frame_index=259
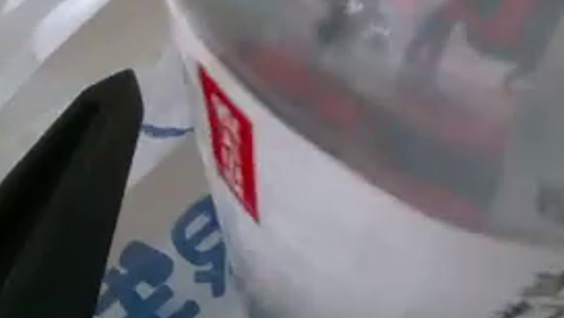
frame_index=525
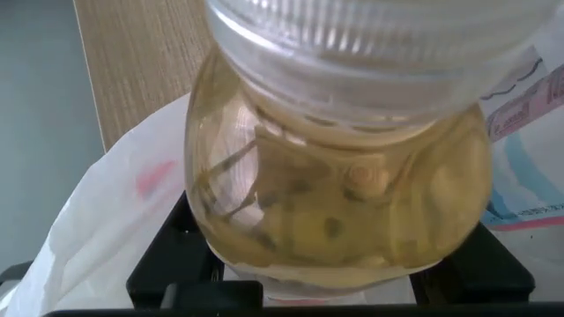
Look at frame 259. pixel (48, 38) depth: 0.174 meters
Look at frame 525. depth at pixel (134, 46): 0.243 meters
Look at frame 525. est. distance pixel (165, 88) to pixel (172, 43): 0.046 meters
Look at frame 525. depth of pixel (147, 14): 0.256 meters
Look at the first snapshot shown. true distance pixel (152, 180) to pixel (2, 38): 0.051 meters
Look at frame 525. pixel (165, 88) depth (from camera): 0.229 meters
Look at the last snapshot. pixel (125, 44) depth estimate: 0.244 meters
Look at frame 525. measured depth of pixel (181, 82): 0.231 meters
